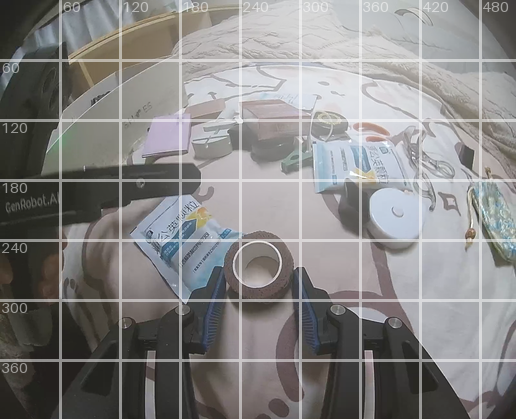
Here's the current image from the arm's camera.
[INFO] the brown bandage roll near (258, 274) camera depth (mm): 134
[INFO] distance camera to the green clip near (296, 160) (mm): 182
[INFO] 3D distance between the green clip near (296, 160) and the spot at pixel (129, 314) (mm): 205
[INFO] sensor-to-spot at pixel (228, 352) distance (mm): 106
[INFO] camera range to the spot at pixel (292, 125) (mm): 177
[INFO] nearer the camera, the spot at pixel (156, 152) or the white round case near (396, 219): white round case near (396, 219)
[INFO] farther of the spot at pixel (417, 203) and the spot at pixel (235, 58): spot at pixel (235, 58)
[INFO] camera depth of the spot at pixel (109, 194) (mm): 60
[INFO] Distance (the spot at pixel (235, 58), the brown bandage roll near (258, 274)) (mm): 607
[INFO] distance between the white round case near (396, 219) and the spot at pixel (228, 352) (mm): 152
